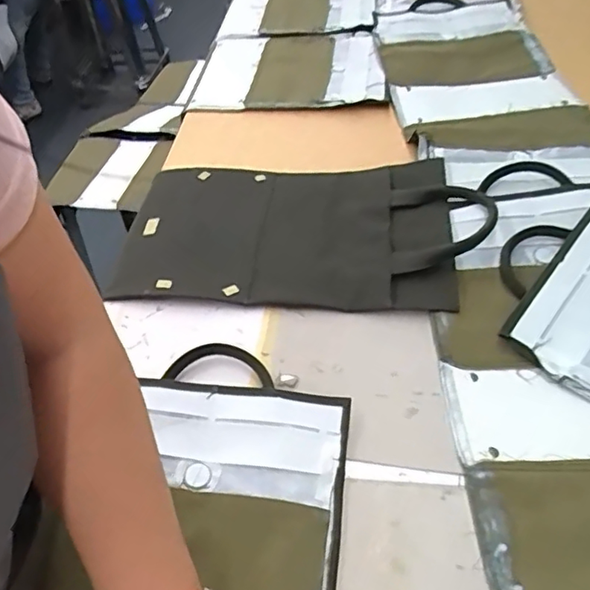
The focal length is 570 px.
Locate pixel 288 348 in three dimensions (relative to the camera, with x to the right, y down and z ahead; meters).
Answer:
(-0.007, 0.051, 0.550)

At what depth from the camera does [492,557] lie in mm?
410

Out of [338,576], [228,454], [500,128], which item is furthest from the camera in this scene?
[500,128]

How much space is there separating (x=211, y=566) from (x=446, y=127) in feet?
2.039

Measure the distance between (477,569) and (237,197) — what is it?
0.490m

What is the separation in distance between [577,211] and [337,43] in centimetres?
57.1

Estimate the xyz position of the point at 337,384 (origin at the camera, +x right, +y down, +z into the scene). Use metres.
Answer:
(0.039, 0.081, 0.523)

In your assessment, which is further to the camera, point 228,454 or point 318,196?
point 318,196

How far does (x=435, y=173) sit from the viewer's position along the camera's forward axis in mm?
697

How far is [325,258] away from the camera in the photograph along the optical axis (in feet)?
2.020

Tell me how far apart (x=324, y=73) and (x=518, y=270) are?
517 millimetres

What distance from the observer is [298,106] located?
88.1cm

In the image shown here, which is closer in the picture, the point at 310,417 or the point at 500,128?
the point at 310,417

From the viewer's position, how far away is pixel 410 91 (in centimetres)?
87.1

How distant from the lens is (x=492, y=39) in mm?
930

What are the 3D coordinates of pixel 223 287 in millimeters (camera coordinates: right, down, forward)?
(-76, -8, 593)

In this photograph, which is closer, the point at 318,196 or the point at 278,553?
the point at 278,553

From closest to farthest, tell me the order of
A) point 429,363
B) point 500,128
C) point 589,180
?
point 429,363
point 589,180
point 500,128

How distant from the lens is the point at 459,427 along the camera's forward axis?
479mm

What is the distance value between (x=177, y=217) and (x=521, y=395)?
42.1cm

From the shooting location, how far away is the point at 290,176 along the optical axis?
0.735 meters

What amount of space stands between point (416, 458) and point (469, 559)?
8.4 centimetres

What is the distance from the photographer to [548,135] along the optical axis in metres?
0.764
